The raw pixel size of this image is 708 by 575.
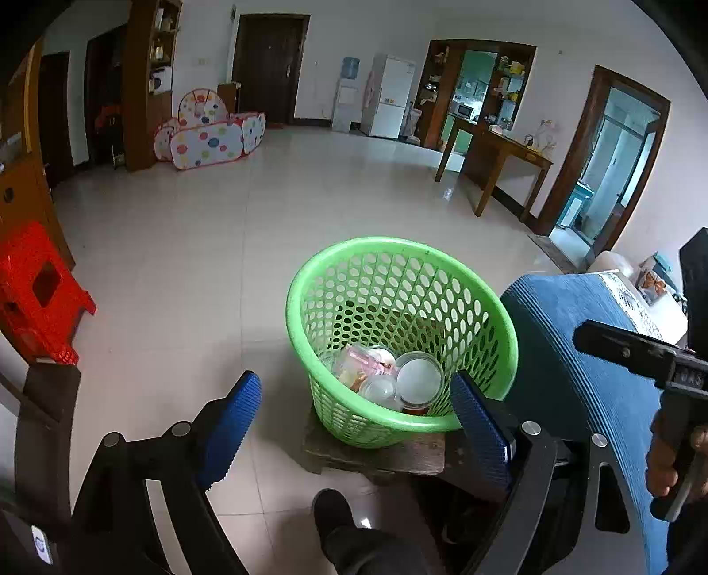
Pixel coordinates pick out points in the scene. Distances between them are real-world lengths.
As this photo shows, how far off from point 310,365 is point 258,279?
1.055 meters

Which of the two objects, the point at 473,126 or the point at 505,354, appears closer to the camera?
the point at 505,354

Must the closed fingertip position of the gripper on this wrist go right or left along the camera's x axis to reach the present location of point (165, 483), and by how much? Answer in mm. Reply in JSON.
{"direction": "left", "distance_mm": 47}

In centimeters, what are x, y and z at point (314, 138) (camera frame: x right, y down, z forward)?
(-50.8, -216.2, 314.3)

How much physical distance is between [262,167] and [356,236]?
129.9 cm

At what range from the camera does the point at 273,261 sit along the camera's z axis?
1295 mm

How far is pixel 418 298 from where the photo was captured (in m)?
0.421

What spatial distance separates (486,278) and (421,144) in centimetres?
345.1

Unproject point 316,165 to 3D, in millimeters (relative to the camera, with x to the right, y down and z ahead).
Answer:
(-351, -1286, 2356)

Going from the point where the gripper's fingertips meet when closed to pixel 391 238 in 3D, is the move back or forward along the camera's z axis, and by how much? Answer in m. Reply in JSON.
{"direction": "forward", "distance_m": 0.244}

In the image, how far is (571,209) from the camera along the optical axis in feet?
8.344

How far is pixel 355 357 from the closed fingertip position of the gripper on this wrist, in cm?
32.9

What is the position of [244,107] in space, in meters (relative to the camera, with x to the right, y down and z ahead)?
(-1.653, -2.953, 3.156)

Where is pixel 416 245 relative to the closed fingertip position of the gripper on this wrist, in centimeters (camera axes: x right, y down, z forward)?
(9.1, -11.4, 24.8)

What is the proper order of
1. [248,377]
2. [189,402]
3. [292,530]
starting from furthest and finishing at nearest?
[189,402], [292,530], [248,377]

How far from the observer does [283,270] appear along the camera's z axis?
126.3 cm

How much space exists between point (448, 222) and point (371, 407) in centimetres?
205.7

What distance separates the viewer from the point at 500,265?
1714mm

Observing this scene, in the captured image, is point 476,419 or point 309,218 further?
point 309,218

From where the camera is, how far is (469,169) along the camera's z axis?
3042mm

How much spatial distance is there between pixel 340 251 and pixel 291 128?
4.088 metres

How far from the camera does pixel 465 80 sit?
328.1 cm

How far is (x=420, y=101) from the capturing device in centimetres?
373.0

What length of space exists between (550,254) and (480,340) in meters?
2.508

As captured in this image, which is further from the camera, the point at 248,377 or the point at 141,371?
the point at 141,371

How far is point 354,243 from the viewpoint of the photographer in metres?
0.352

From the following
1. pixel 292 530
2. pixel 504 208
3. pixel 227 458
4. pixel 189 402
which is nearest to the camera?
pixel 227 458
